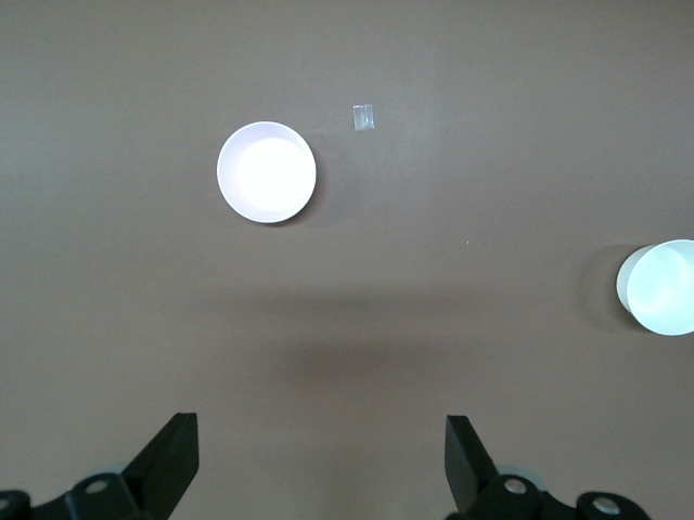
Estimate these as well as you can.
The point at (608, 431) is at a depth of 57.2cm.
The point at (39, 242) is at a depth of 56.3cm.
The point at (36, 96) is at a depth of 52.9cm.
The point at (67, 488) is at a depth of 61.9cm.
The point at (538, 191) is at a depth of 52.8cm.
